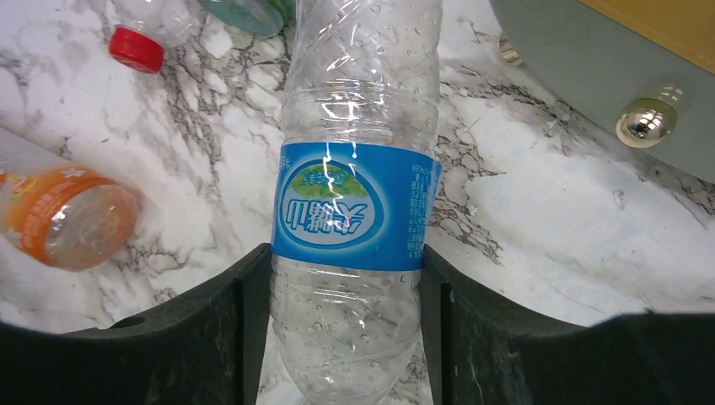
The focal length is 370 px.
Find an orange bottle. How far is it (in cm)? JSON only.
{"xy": [67, 210], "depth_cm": 21.4}
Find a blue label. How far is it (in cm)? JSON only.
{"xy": [356, 190], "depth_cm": 11.6}
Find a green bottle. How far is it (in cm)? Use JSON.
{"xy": [256, 16], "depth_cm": 24.1}
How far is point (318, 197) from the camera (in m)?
0.118
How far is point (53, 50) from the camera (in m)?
0.301
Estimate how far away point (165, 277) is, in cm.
26.4
